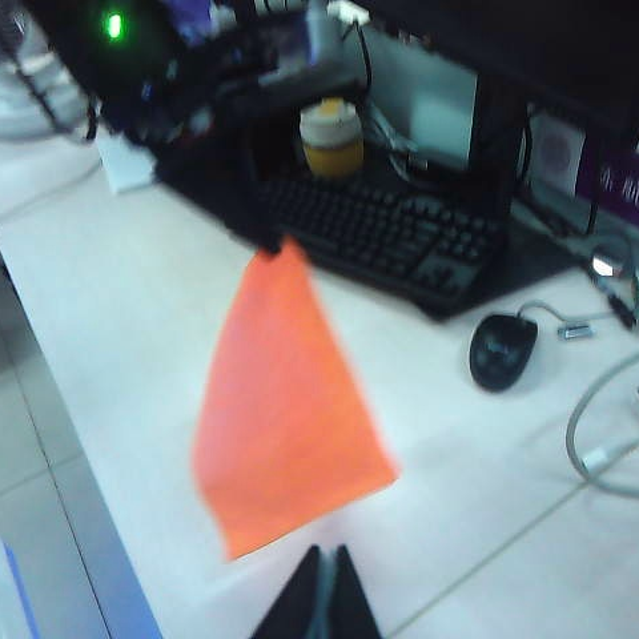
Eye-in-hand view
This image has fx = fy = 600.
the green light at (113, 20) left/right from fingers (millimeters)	122 left
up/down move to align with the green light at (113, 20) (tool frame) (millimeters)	52 up
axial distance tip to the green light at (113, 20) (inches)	10
